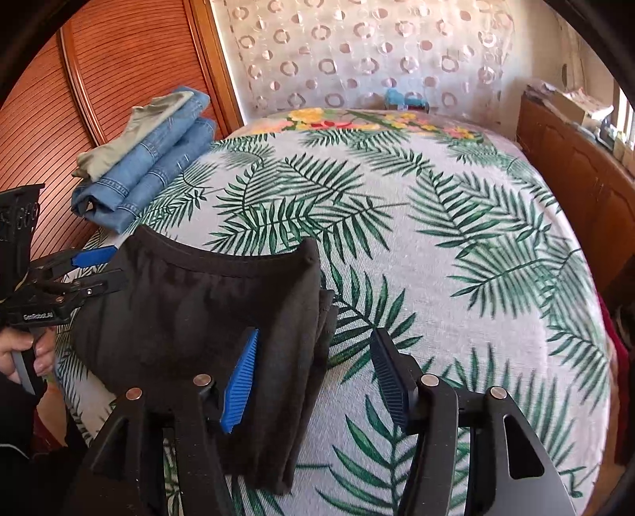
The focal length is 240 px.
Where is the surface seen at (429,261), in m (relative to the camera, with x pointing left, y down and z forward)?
(-0.082, -0.008, 0.166)

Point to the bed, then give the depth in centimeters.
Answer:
(457, 254), 16.6 centimeters

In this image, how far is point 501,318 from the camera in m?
0.129

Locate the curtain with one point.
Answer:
(357, 52)

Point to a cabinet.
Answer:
(580,175)

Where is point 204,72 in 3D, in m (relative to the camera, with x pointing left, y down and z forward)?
(0.531, -0.978, 0.839)

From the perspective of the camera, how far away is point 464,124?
3.106 feet

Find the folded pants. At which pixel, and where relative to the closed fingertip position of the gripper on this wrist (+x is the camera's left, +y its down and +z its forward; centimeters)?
(191,314), offset (8.4, -0.9, 2.6)

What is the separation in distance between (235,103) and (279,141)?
6.751ft

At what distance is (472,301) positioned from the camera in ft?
0.463

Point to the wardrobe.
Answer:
(119, 68)

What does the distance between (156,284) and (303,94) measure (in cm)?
206.0

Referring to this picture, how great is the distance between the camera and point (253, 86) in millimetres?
1662

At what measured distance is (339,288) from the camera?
0.165 m

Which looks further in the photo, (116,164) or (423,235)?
(116,164)

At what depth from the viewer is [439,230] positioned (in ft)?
0.599

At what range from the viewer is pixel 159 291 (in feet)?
0.548

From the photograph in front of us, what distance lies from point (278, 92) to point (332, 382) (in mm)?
2206

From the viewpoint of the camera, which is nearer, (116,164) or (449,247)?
(449,247)

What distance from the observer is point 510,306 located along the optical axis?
0.432 feet

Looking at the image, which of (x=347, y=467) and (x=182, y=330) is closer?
(x=347, y=467)

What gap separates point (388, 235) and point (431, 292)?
58mm
